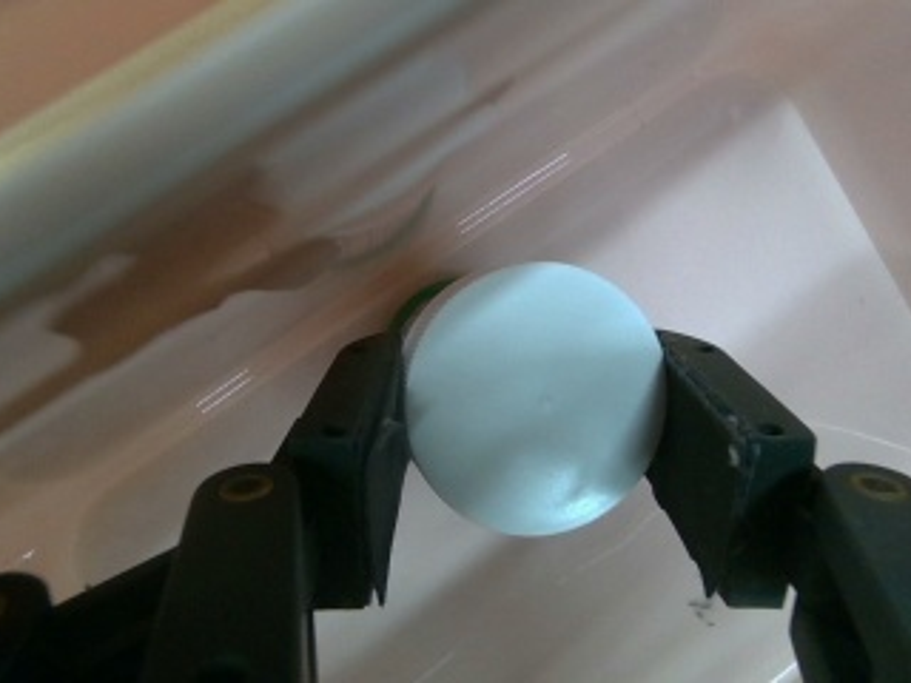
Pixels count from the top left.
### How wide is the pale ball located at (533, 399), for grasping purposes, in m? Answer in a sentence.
That'd be about 0.037 m.

